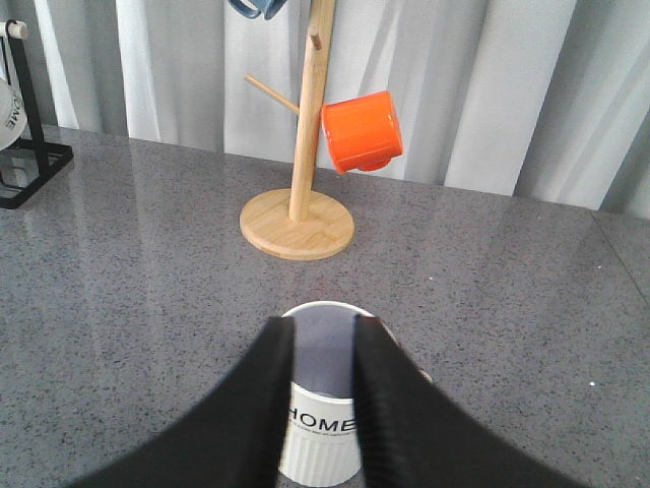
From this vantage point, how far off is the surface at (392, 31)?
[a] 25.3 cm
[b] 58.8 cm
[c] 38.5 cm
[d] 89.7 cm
b

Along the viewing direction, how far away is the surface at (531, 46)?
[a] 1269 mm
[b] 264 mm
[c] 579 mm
c

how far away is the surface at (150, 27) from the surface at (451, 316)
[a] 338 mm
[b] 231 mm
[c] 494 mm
c

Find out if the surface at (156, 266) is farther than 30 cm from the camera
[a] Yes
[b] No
a

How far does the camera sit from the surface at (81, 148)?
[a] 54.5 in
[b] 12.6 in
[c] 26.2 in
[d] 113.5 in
c

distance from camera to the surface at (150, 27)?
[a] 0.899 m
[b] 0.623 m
b

